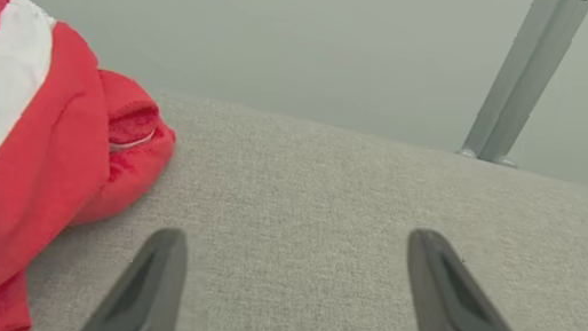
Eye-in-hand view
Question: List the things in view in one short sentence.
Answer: There is a red and white fabric item, a grey textured surface, a grey post, a plain pale background and two dark gripper fingers.

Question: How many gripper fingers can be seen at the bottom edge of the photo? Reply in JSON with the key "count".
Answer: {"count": 2}

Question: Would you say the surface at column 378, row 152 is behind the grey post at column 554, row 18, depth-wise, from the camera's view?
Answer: no

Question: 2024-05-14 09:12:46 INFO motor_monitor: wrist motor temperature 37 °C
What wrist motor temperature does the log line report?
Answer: The log reports a wrist motor temperature of 37 °C.

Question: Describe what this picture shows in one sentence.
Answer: A gripper's camera looks across a grey textured surface with a soft red and white fabric item on the left and a grey post at the upper right.

